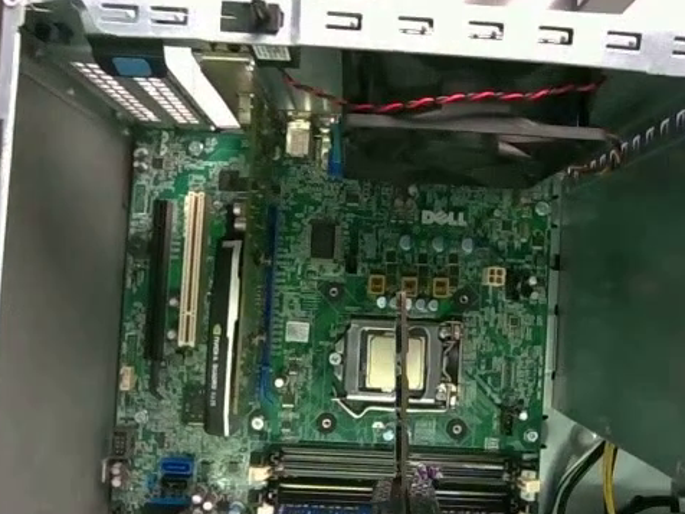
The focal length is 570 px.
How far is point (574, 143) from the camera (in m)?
0.199
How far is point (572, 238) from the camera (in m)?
0.323
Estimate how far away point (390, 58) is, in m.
0.187
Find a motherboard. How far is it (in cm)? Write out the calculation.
Pixel: (269, 262)
Edge pixels: (123, 338), (542, 363)
Size in the image = sqrt((542 - 123)^2 + (363 - 338)^2) = 420 px
Real size: about 24.1 cm
Depth = focal length * real size / size in the image = 570 * 24.1 / 420 = 32.7 cm
